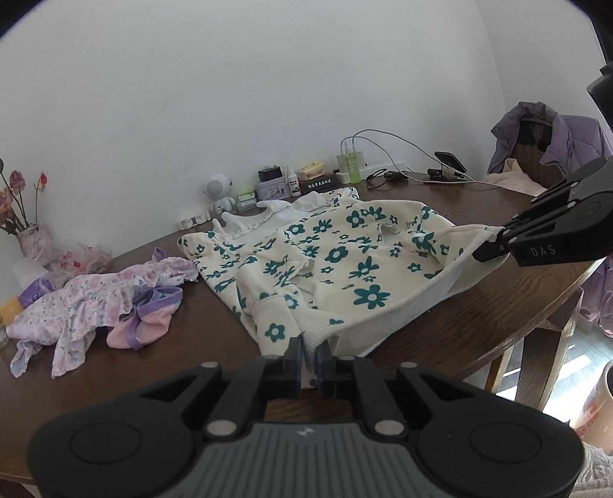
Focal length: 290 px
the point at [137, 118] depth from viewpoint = 64.7 centimetres
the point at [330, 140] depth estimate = 83.4 centimetres
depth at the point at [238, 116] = 73.6 centimetres
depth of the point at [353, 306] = 23.8 centimetres
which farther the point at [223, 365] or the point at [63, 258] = the point at [63, 258]
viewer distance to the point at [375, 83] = 78.1 centimetres
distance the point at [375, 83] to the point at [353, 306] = 89.6 centimetres
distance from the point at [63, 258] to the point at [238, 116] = 70.8 centimetres
